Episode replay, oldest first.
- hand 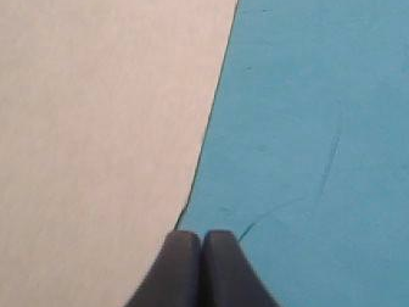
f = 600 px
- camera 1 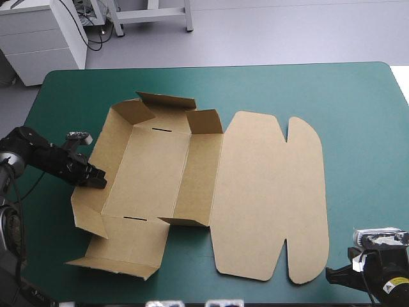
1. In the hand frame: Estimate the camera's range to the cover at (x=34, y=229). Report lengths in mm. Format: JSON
{"answer_mm": 217}
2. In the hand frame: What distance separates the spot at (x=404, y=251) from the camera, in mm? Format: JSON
{"answer_mm": 219}
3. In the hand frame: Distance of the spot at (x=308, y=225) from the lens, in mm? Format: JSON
{"answer_mm": 222}
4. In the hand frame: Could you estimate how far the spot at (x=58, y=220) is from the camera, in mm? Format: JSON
{"answer_mm": 219}
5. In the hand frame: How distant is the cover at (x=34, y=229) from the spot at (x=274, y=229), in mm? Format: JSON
{"answer_mm": 86}
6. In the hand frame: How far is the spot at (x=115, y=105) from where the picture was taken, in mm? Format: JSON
{"answer_mm": 233}
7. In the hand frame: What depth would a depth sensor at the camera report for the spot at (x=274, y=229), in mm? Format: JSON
{"answer_mm": 221}
